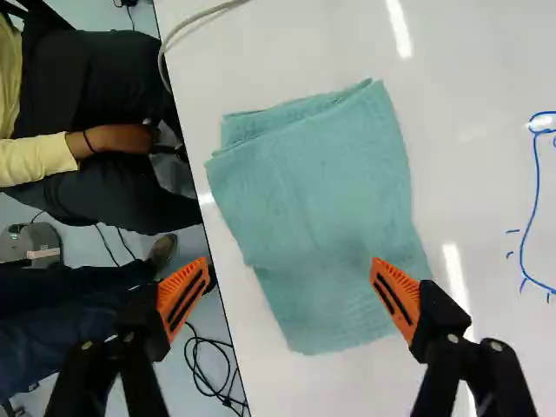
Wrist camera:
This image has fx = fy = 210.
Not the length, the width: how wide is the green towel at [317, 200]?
17.1 cm
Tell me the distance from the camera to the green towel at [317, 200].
19.7 cm
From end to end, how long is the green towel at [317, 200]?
24.8 cm
